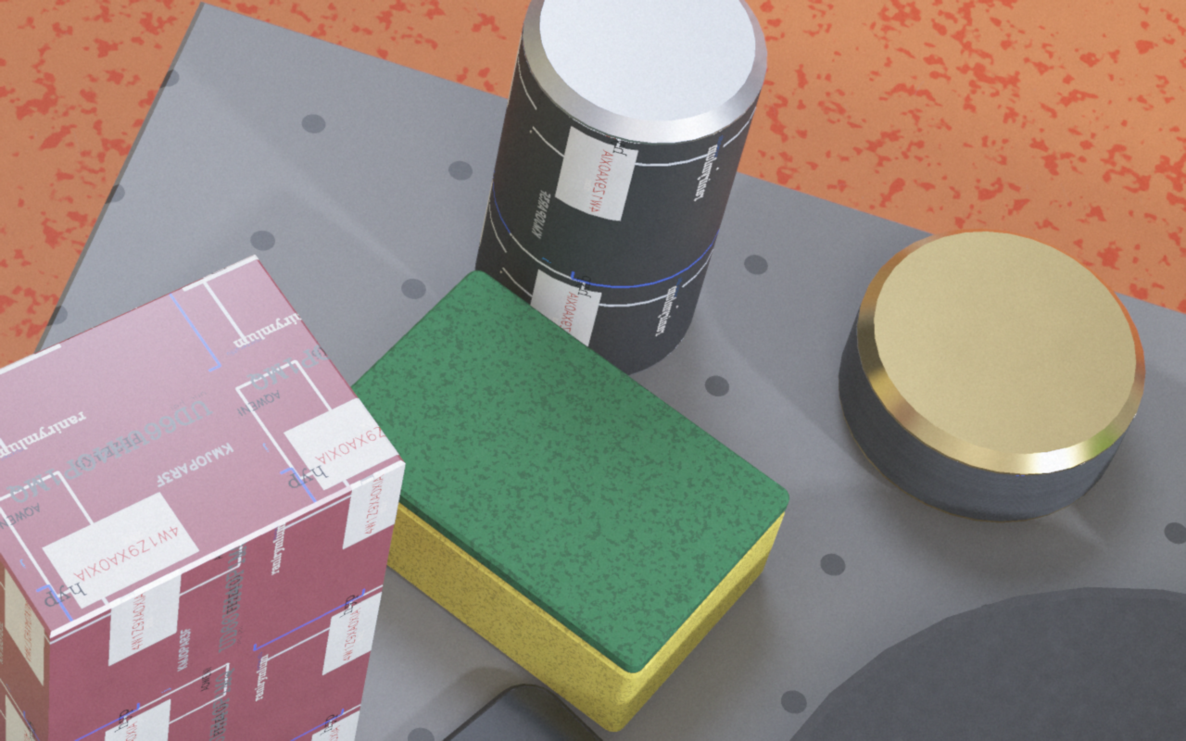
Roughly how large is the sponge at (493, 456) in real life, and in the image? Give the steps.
Real size ≈ 11.8 cm
Opposite edges: (372, 365), (714, 623)
Size in pixels = √((714 - 372)² + (623 - 365)²) = 428 px
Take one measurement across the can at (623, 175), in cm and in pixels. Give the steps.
Real size ≈ 6.5 cm
Opposite edges: (497, 150), (728, 196)
Size in pixels = √((728 - 497)² + (196 - 150)²) = 236 px
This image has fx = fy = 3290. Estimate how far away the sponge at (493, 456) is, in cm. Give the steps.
Distance from the camera = focal length × real size / size in pixels = 3290 × 11.8 / 428 = 90.7 cm
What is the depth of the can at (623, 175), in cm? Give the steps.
Distance from the camera = focal length × real size / size in pixels = 3290 × 6.5 / 236 = 90.6 cm
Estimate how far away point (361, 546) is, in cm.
76.8
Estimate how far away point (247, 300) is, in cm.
76.4
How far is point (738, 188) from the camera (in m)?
1.005
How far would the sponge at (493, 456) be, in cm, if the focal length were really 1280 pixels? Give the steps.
Distance from the camera = focal length × real size / size in pixels = 1280 × 11.8 / 428 = 35.3 cm
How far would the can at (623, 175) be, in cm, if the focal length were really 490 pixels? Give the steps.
Distance from the camera = focal length × real size / size in pixels = 490 × 6.5 / 236 = 13.5 cm
